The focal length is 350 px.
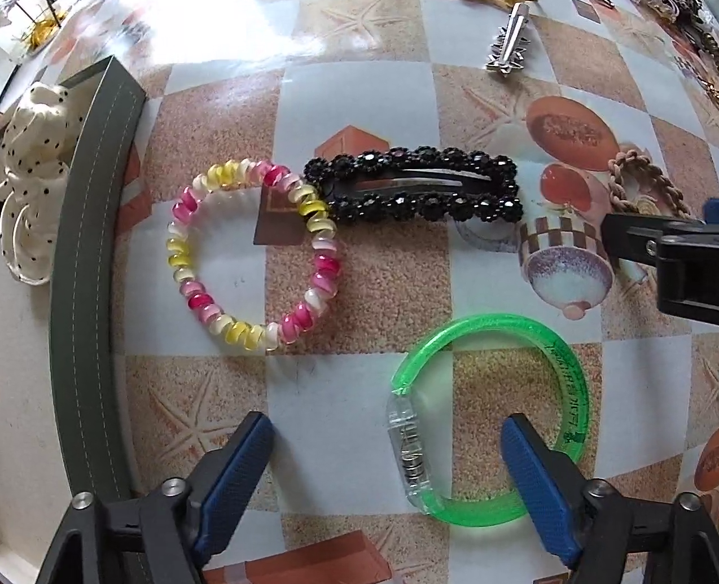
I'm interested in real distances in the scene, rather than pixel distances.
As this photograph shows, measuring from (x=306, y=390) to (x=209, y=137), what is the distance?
0.114 m

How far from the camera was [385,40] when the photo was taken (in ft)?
0.449

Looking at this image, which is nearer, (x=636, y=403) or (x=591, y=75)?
(x=636, y=403)

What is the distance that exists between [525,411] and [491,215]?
0.074 meters

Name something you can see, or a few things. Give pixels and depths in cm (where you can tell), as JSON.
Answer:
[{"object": "grey-green tray", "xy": [95, 253], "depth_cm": 11.4}, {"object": "polka-dot scrunchie", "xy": [33, 180]}, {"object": "black beaded clip", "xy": [416, 186], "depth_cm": 11.9}, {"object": "green translucent bangle", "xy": [495, 326]}, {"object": "pink-and-yellow spiral tie", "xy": [252, 253]}]

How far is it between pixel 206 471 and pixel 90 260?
98mm

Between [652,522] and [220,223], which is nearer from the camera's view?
[652,522]

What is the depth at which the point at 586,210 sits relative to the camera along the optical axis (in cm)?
12.3

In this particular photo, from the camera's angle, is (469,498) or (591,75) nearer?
(469,498)

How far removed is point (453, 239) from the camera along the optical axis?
123 mm

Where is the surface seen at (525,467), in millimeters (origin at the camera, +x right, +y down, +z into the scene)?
(47, 50, 83)

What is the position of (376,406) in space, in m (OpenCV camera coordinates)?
(0.006, 0.040, 0.116)

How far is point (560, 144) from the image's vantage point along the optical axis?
127 mm

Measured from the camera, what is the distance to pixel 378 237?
0.406 feet

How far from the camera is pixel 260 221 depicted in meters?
0.126

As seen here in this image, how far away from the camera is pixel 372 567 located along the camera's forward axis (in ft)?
0.352

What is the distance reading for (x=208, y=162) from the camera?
0.131 metres

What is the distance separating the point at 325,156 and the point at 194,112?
7.2 centimetres
